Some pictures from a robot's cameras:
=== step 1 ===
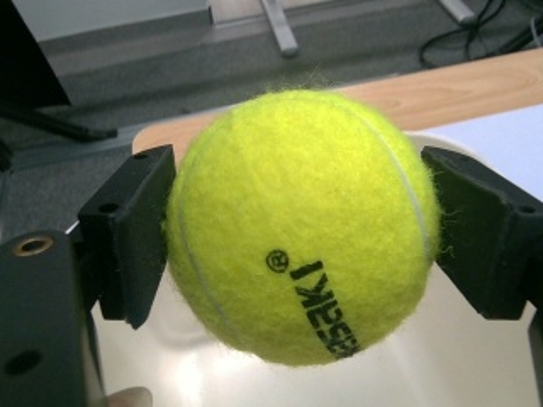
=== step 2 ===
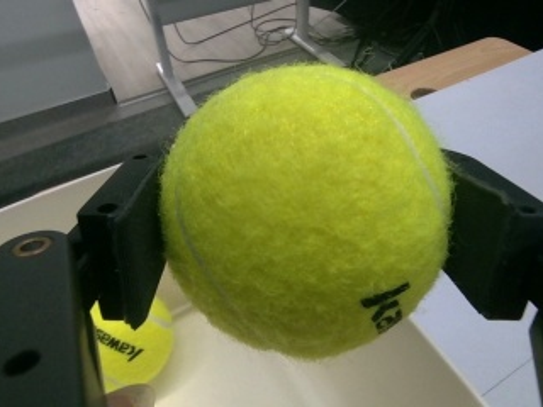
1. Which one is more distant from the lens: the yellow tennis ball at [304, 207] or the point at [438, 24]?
Comparing how far the yellow tennis ball at [304, 207] and the point at [438, 24] are from the camera, the farther is the point at [438, 24].
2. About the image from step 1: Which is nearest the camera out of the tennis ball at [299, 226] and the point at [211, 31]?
Of the tennis ball at [299, 226] and the point at [211, 31], the camera is closer to the tennis ball at [299, 226].
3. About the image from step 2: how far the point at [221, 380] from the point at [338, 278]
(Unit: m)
Going straight from the point at [221, 380] to the point at [338, 278] covers 0.231m.
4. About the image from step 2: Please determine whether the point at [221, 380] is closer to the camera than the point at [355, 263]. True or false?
false
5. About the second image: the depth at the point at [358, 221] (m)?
Along the camera's viewing axis, the point at [358, 221] is 0.069m out.
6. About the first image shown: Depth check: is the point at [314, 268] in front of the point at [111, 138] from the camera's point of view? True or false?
true
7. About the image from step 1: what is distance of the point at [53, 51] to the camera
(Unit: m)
Seen from the camera, the point at [53, 51] lies at a depth of 1.460m.
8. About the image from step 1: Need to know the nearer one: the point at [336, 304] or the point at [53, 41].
Of the point at [336, 304] and the point at [53, 41], nearest the camera position is the point at [336, 304].
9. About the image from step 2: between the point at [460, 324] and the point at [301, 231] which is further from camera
Given the point at [460, 324] and the point at [301, 231], the farther one from the lens is the point at [460, 324].
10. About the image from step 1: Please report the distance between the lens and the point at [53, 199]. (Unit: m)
The distance between the camera and the point at [53, 199] comes out to 1.122m.
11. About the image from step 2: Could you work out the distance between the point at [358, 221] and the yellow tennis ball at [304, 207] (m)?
The yellow tennis ball at [304, 207] lies at a distance from the point at [358, 221] of about 0.010m.
